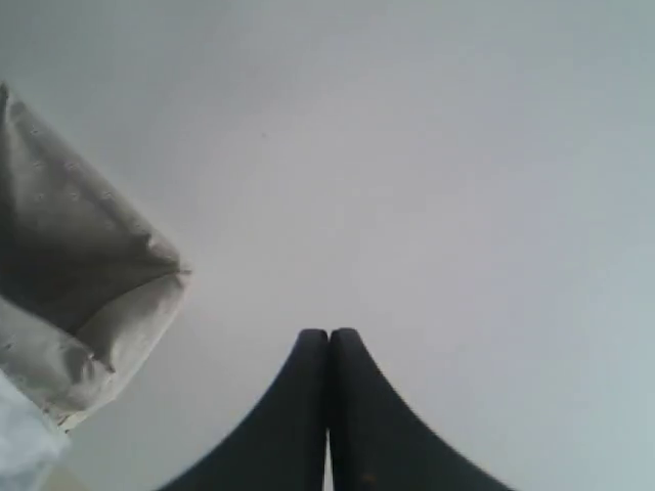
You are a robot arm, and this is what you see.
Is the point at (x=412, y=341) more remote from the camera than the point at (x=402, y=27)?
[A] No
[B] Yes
B

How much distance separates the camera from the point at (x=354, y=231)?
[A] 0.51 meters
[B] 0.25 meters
A

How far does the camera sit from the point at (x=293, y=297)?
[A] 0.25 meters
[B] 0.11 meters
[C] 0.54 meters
C

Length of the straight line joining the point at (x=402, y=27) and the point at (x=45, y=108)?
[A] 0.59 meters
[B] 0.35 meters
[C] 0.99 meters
B

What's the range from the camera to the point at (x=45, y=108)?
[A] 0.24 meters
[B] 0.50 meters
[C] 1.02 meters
B

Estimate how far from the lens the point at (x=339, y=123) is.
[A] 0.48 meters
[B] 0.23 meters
A

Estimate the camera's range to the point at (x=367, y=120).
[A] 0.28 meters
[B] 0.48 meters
B

